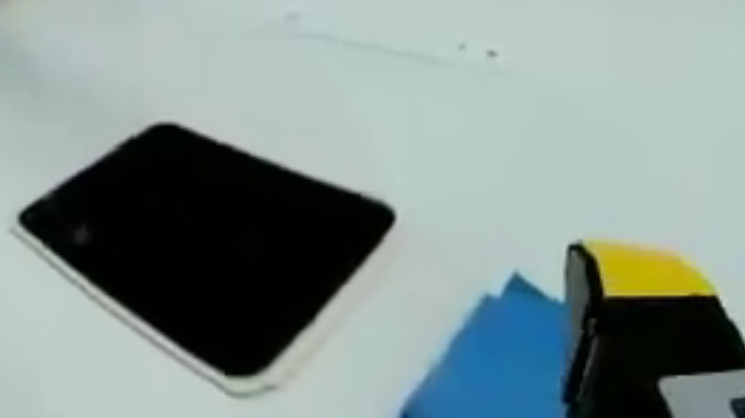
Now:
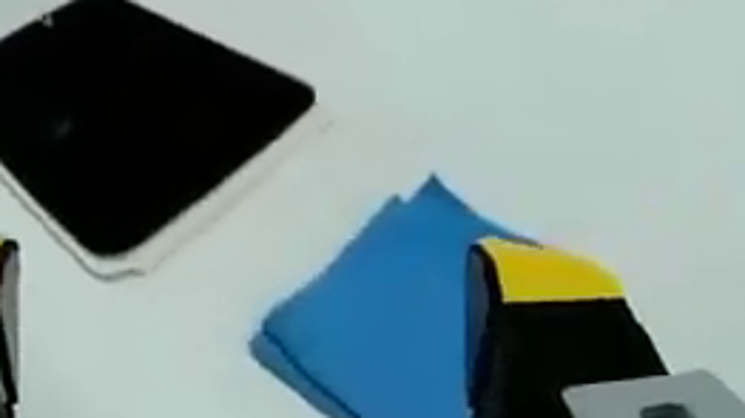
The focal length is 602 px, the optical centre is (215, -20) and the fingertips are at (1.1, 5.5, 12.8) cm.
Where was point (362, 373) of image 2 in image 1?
out of view
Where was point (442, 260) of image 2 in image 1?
[537, 341]
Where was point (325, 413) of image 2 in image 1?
out of view
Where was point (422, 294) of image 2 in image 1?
[527, 368]
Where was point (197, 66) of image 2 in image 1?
[280, 195]
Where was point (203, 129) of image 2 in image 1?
[300, 254]
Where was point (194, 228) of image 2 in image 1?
[315, 343]
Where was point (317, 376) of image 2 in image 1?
out of view
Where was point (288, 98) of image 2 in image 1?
[373, 219]
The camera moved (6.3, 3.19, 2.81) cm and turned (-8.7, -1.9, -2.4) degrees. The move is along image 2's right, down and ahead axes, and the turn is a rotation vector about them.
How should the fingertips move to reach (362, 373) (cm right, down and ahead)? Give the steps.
Match in image 1: out of view, so can't triangulate
Estimated depth ≈ 17.4 cm
Right of the camera ≈ 5.2 cm
Down from the camera ≈ 13.8 cm
From the fingertips = (right, down, depth) - fingertips = (5.2, 13.8, 17.4) - (1.1, 5.5, 12.8) = (4.1, 8.3, 4.6) cm
Between the fingers? no
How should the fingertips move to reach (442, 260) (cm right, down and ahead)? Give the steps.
Match in image 1: (537, 341)
Lens distortion: too large to triangulate
Estimated depth ≈ 21.0 cm
Right of the camera ≈ 9.1 cm
Down from the camera ≈ 11.2 cm
From the fingertips = (right, down, depth) - fingertips = (9.1, 11.2, 21.0) - (1.1, 5.5, 12.8) = (8.0, 5.7, 8.2) cm
Between the fingers? no
